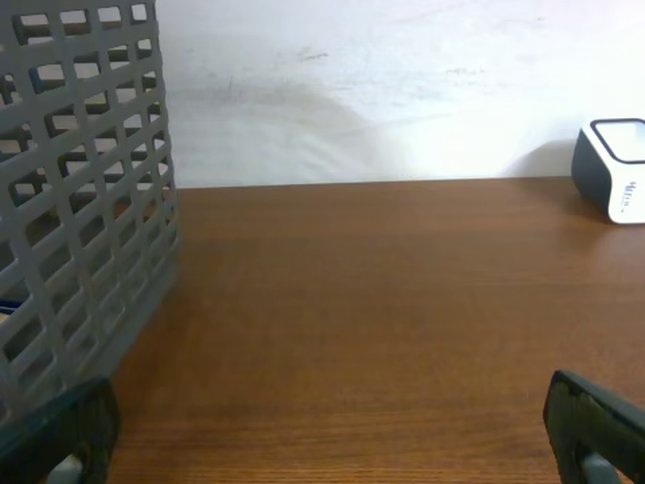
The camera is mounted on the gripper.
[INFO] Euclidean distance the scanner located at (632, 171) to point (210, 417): 19 inches.
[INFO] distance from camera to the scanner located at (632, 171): 18 inches.
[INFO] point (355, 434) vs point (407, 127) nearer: Point (355, 434).
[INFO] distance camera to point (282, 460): 10 inches.
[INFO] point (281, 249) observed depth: 19 inches.
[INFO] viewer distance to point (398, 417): 11 inches.
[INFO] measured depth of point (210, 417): 12 inches.
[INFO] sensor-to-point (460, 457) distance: 10 inches.
